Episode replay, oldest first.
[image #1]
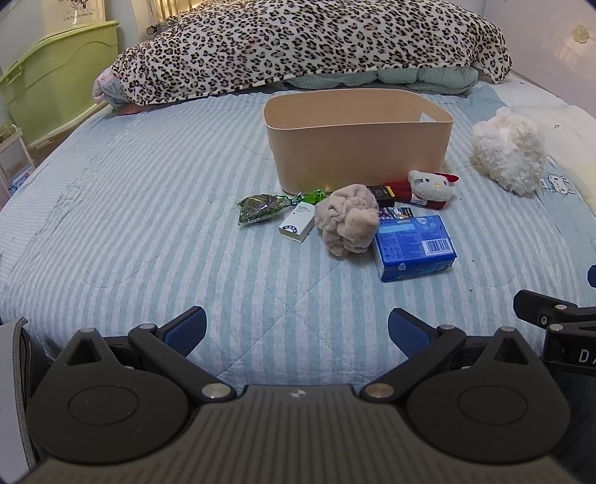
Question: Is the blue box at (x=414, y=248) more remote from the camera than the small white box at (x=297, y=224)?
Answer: no

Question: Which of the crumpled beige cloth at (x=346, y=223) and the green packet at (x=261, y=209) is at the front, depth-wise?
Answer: the crumpled beige cloth

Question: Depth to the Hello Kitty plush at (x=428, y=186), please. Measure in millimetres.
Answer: 374 mm

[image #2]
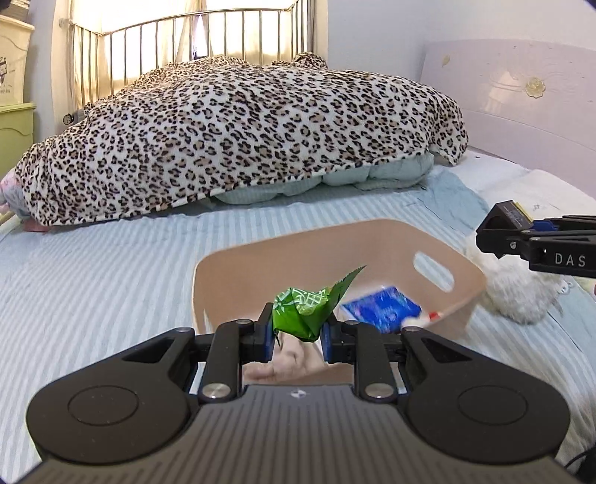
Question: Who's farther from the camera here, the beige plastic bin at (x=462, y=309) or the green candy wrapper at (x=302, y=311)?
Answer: the beige plastic bin

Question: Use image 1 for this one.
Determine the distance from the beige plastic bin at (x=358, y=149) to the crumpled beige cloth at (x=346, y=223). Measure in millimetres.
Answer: 138 mm

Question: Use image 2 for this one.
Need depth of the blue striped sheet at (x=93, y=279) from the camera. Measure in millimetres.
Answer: 425 mm

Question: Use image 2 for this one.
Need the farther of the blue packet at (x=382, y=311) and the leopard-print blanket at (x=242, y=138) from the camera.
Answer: the leopard-print blanket

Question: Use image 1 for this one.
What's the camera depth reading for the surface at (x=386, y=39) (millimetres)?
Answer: 663 mm

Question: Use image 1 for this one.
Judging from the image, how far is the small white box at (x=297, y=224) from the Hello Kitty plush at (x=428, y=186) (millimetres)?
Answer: 202 mm

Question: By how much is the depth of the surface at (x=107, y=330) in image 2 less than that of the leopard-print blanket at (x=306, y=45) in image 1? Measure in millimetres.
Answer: 369 mm

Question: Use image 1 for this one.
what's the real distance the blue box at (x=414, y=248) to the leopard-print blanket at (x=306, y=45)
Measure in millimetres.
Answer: 736 mm

